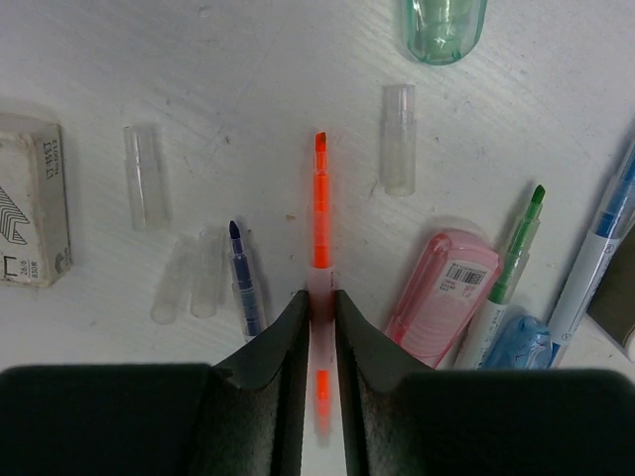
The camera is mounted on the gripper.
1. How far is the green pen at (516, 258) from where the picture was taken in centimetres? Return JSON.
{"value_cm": 14.0}
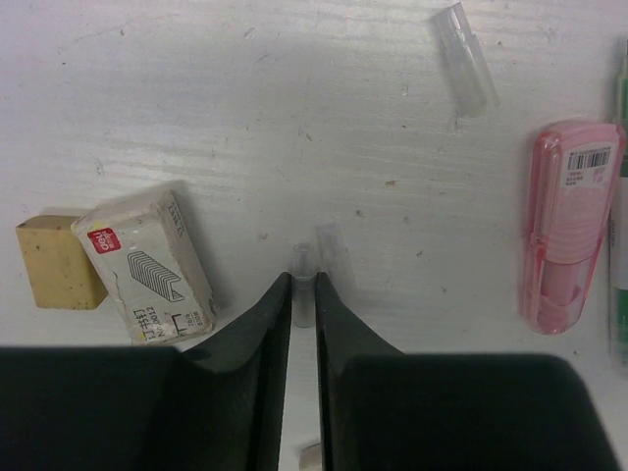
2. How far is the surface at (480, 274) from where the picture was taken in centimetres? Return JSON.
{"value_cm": 15.3}
